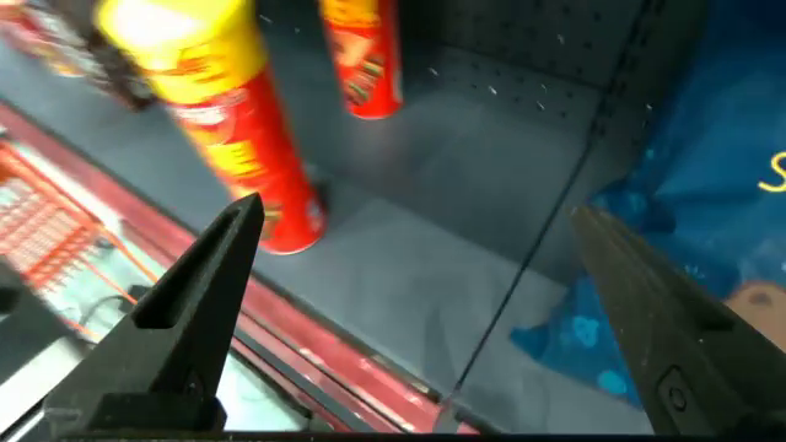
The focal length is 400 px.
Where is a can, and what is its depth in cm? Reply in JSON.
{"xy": [361, 20], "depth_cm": 35.6}
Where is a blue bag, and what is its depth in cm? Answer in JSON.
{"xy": [700, 198], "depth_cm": 21.5}
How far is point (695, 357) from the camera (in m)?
0.07
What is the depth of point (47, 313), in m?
0.47
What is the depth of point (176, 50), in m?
0.19
